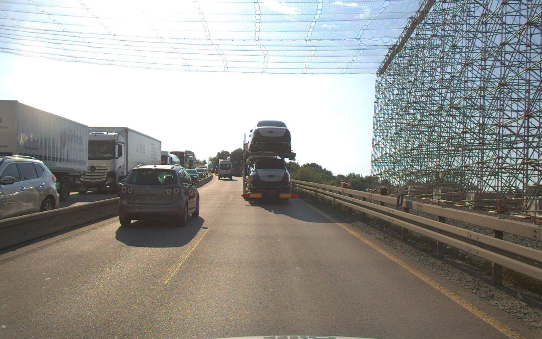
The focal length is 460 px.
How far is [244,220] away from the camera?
45.6 ft

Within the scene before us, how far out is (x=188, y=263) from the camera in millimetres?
7361

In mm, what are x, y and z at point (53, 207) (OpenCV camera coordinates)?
(-5756, 1003, 11828)

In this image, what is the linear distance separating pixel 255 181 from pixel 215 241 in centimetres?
1045

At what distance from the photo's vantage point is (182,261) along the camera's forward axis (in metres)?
7.58

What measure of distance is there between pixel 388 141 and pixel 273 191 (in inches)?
1468

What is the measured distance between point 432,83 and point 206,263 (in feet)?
106

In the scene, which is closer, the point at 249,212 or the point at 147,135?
the point at 249,212

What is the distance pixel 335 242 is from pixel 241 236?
7.26ft

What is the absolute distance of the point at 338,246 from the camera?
364 inches

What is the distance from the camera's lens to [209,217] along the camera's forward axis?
14594 millimetres

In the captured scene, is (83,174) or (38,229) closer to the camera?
(38,229)

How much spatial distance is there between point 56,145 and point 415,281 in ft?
57.8

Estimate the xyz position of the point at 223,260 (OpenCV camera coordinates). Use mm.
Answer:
(-860, 1502, 7632)

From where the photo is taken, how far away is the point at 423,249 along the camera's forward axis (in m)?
8.93

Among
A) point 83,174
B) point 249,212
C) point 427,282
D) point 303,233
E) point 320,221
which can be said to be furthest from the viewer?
point 83,174

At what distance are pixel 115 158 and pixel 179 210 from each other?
1759cm

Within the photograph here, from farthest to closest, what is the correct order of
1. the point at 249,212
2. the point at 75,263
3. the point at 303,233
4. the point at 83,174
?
the point at 83,174, the point at 249,212, the point at 303,233, the point at 75,263

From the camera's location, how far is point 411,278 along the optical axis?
6560 mm

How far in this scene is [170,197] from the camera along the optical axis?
11113 mm

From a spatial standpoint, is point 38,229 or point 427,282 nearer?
point 427,282

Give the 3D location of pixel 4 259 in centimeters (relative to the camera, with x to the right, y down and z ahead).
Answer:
(-445, 145, 748)

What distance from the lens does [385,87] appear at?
56675mm
